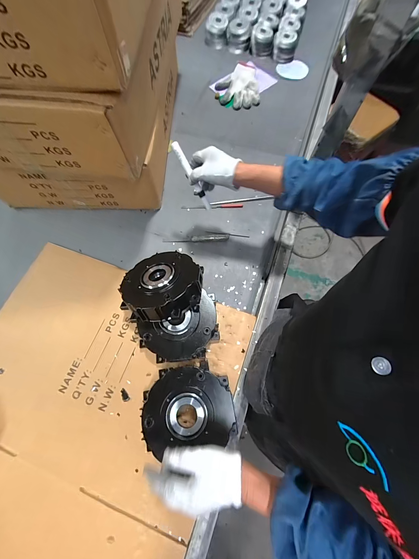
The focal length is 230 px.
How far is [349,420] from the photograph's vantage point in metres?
0.180

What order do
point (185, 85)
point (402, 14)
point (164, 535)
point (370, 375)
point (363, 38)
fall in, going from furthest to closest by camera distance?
point (185, 85) > point (164, 535) > point (363, 38) > point (402, 14) > point (370, 375)

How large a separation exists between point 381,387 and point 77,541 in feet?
1.938

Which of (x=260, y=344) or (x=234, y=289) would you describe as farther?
(x=234, y=289)

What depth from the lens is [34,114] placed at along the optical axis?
366 mm

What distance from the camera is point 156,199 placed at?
629mm

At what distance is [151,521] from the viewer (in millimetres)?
428

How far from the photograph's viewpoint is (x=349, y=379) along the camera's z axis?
0.191 meters

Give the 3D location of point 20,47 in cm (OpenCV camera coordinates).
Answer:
(-24.4, -29.8, 29.8)

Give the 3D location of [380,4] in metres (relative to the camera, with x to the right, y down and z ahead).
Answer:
(0.236, -0.380, 0.320)

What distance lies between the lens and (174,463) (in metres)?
0.317

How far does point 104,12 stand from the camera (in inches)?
10.35

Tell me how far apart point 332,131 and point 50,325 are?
2.474 feet

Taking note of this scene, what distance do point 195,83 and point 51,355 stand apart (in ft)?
3.411

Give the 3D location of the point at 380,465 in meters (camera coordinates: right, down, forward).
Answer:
(0.114, 0.124, 0.154)

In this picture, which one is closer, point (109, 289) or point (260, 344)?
point (260, 344)

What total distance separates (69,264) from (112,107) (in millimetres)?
392

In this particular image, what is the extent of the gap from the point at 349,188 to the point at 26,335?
0.723 meters

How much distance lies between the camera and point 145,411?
0.443 metres

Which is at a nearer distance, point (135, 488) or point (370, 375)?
point (370, 375)

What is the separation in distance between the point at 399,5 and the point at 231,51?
86.2cm

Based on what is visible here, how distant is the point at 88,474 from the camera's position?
1.480ft

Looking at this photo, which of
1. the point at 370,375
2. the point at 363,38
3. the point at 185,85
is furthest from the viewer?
the point at 185,85
